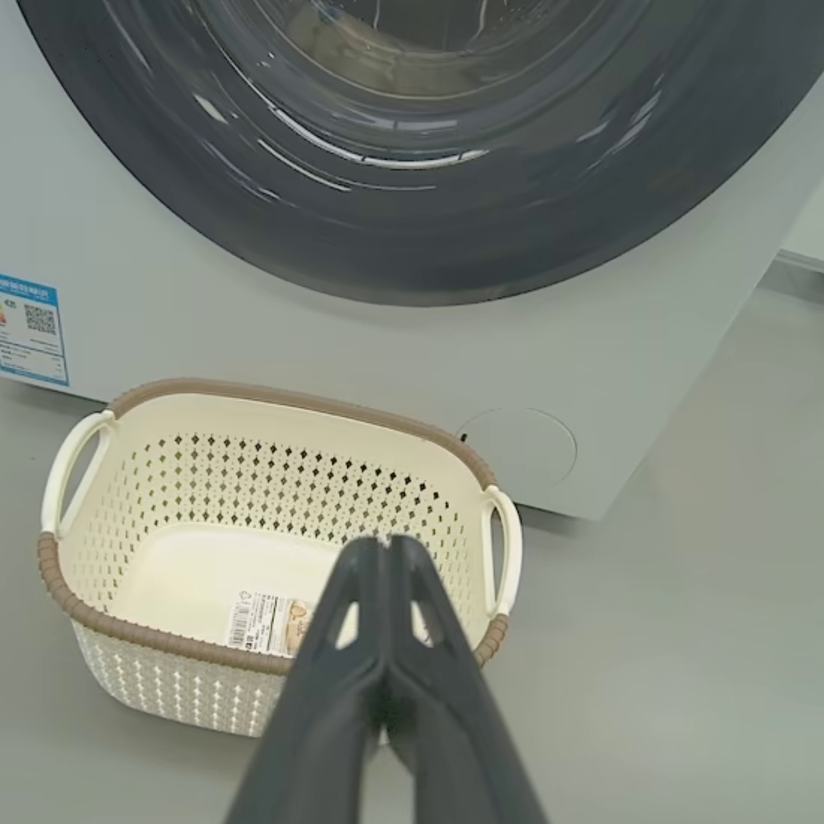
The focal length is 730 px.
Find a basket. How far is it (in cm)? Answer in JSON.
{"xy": [240, 473], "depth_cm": 60.3}
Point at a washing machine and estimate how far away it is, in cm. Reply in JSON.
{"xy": [392, 171], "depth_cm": 48.1}
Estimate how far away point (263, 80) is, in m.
0.480
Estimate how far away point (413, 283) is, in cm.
50.0
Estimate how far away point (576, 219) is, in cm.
45.4
